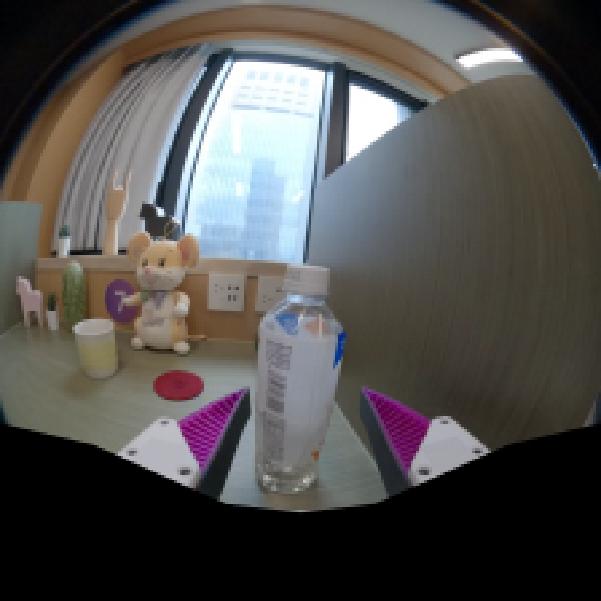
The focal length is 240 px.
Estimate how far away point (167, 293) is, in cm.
44.0
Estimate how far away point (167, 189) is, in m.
0.883
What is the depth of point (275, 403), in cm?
15.3
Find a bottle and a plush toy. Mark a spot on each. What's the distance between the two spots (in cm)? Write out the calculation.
Bottle: at (301, 342), depth ≈ 14.3 cm
Plush toy: at (165, 264), depth ≈ 41.7 cm
Gap across the image ≈ 29.4 cm
Depth gap = 41.7 − 14.3 = 27.4 cm
Distance = √(gap across the image² + depth gap²) = √(29.4² + 27.4²) = 40.2 cm
